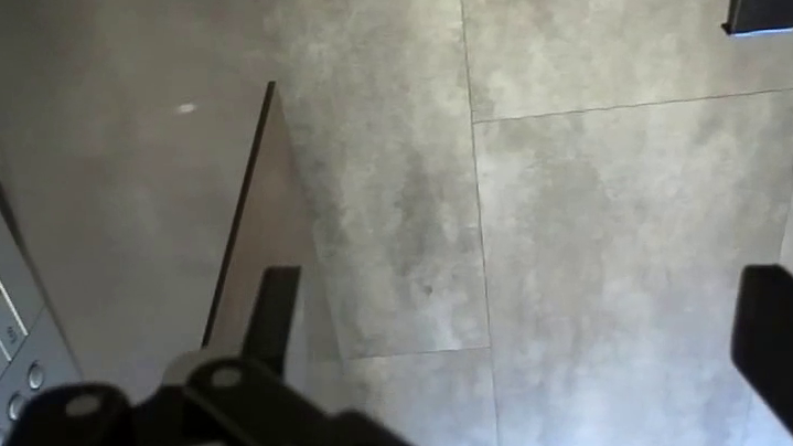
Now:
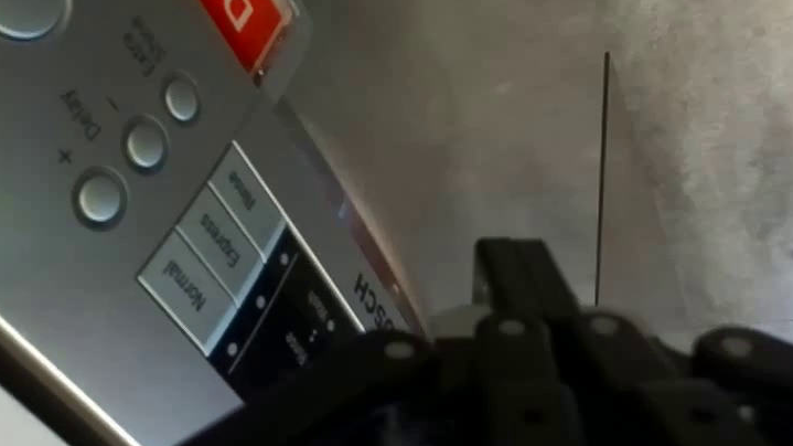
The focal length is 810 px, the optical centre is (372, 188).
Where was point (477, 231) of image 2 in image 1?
[150, 252]
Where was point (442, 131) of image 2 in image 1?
[122, 146]
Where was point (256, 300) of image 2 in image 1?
out of view
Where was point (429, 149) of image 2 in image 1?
[107, 163]
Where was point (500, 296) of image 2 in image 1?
on the gripper
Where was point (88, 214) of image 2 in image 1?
out of view
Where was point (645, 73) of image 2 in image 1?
[311, 112]
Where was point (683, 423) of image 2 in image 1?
on the gripper
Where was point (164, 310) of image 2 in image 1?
out of view
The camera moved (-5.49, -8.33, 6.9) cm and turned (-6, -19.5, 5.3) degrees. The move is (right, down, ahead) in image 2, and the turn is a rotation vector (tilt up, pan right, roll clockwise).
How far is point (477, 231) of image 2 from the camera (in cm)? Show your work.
In image 1: (150, 252)
Lens distortion: small
Corrected for the turn = (150, 252) rotated by (6, 19.5, -5.3) degrees = (434, 173)
Parallax in y = 173 - 231 = -58 px
Pixels from centre = 173 - 188 = -15 px
Depth = (focal length · move down - pixels from centre · move ahead) / parallax = (810 · (-8.33) - (-15) · 6.9) / (-58) = (-6747.3 - (-103.5)) / (-58) = -6643.8 / (-58) = 114.5 cm
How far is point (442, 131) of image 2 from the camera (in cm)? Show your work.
In image 1: (122, 146)
Lens distortion: small
Corrected for the turn = (122, 146) rotated by (6, 19.5, -5.3) degrees = (398, 73)
Parallax in y = 73 - 131 = -58 px
Pixels from centre = 73 - 188 = -115 px
Depth = (focal length · move down - pixels from centre · move ahead) / parallax = (810 · (-8.33) - (-115) · 6.9) / (-58) = (-6747.3 - (-793.5)) / (-58) = -5953.8 / (-58) = 102.7 cm
